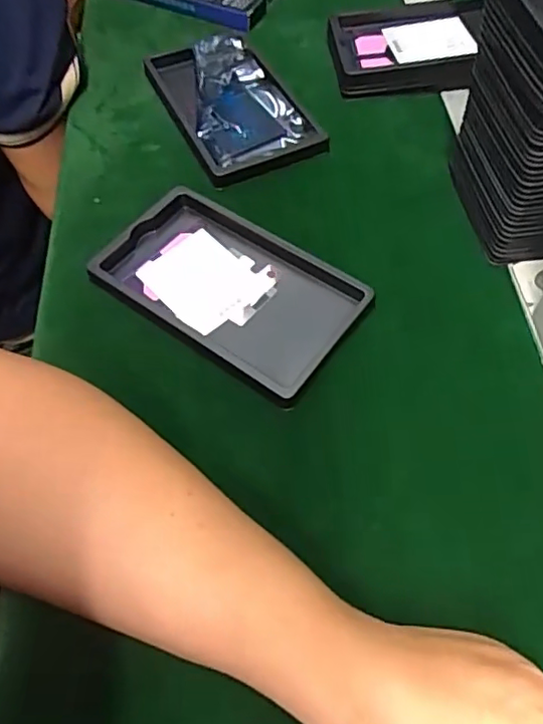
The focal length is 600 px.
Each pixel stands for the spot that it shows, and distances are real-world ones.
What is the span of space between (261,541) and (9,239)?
0.497m

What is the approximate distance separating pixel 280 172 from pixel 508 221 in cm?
16.5

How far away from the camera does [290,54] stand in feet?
1.665

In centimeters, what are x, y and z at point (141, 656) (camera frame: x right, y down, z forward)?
(-5.8, 13.0, 27.4)

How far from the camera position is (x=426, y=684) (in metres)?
0.212

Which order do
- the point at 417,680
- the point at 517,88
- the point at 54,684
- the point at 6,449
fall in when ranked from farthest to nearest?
the point at 517,88 > the point at 54,684 > the point at 6,449 > the point at 417,680

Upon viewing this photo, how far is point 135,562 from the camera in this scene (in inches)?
9.14

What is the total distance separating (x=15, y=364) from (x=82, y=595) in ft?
0.357

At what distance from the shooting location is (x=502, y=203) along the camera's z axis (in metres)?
0.348

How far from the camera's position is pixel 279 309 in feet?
1.196

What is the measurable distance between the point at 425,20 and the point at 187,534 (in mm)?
474

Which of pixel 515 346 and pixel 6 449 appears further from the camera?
pixel 515 346

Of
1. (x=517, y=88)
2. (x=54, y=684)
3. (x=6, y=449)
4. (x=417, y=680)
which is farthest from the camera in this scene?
(x=517, y=88)

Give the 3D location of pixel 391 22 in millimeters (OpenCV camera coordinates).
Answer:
(103, -291, 501)

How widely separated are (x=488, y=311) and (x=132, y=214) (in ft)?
0.792

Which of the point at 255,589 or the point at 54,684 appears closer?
the point at 255,589

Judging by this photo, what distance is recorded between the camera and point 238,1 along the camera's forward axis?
0.528 metres

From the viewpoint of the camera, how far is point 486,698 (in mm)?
208

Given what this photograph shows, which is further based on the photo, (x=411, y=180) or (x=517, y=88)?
(x=411, y=180)

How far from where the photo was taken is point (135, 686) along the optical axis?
26.9 centimetres

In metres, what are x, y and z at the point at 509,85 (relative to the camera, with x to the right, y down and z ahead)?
(0.127, -0.148, 0.313)

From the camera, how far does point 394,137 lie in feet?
1.447

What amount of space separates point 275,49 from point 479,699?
501mm
